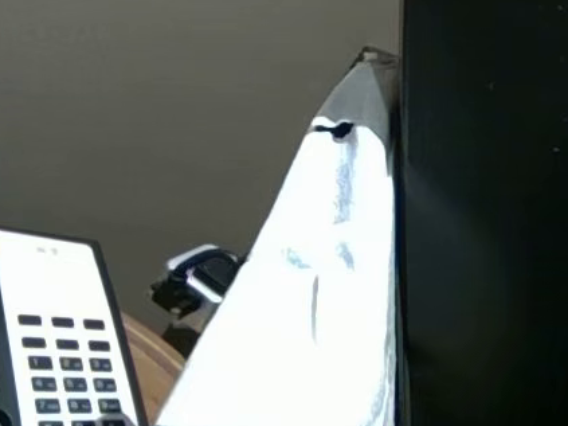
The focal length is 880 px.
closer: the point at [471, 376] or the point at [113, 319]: point at [471, 376]
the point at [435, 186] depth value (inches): 3.4
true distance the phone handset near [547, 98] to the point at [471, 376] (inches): 1.1
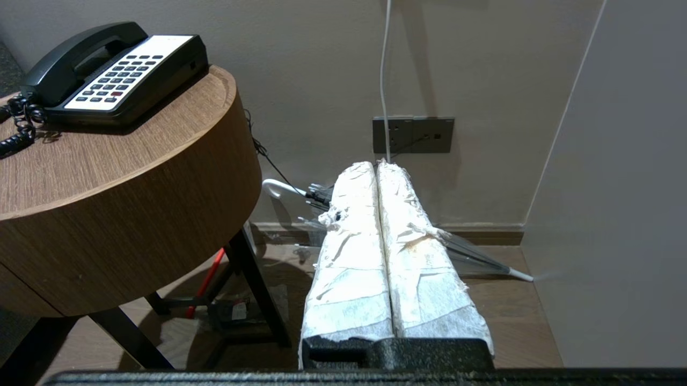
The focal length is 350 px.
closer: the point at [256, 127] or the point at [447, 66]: point at [447, 66]
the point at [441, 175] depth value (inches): 32.9
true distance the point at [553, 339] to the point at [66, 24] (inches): 47.8
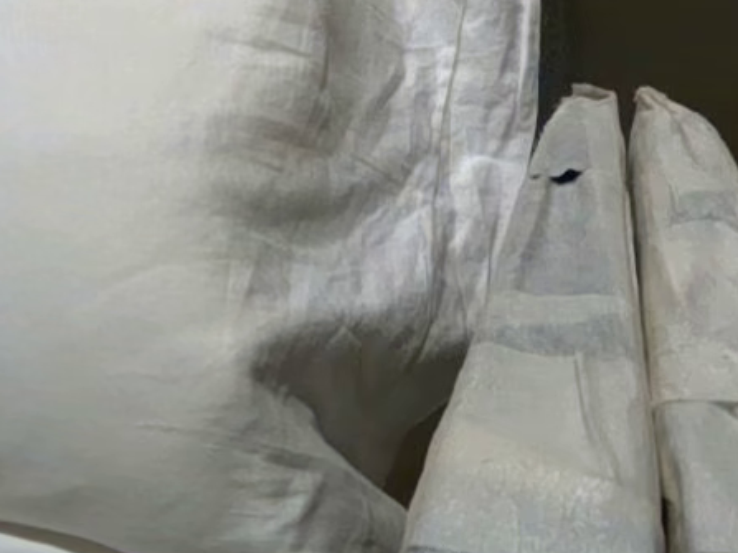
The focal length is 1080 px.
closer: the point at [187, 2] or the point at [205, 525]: point at [205, 525]
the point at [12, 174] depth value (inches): 13.2
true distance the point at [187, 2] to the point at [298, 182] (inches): 3.1
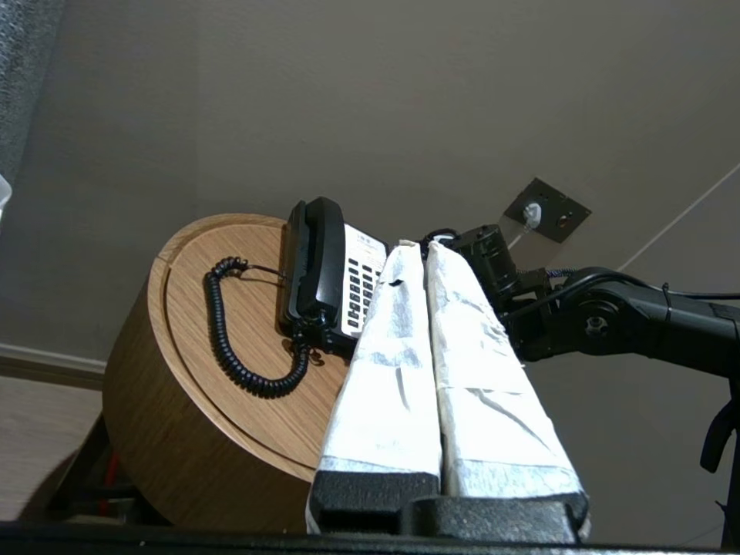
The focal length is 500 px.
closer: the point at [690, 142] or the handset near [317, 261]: handset near [317, 261]
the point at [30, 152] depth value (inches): 27.0
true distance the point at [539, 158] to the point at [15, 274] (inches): 35.9
